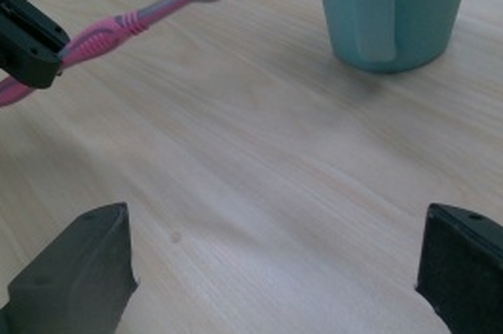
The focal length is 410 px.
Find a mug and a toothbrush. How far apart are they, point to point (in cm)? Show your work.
Mug: at (391, 12), depth ≈ 17.2 cm
Toothbrush: at (90, 44), depth ≈ 17.7 cm
Gap in the image plane ≈ 12.9 cm
Depth gap = 17.7 - 17.2 = 0.5 cm
Distance = sqrt(gap in the image plane^2 + depth gap^2) = sqrt(12.9^2 + 0.5^2) = 12.9 cm
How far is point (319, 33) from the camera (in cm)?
27.7
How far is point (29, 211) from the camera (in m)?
0.243
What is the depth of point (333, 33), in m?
0.243
